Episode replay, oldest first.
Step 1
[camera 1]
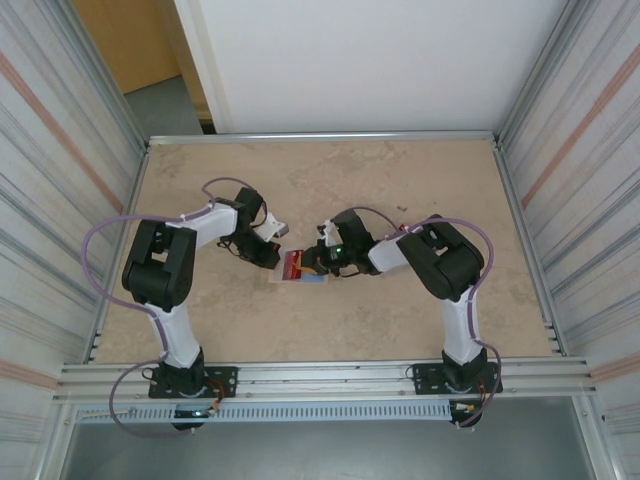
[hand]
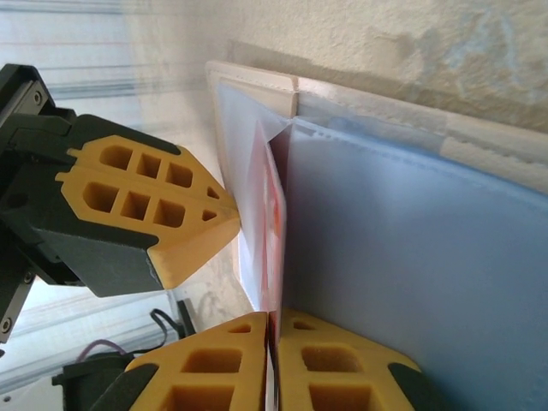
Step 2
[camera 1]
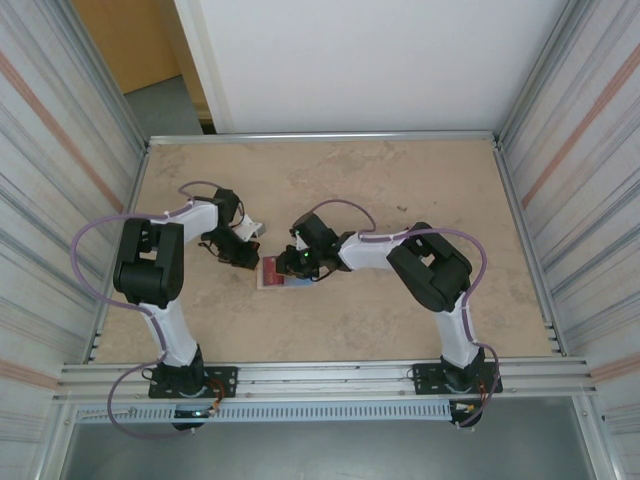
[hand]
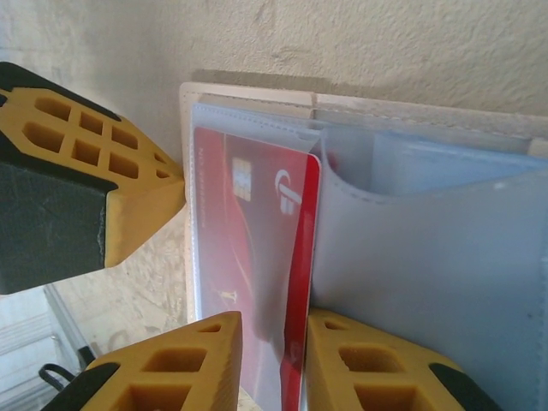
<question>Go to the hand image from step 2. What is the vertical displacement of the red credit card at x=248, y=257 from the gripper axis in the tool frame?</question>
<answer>up 1.4 cm</answer>
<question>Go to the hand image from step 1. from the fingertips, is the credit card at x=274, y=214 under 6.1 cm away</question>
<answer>yes</answer>
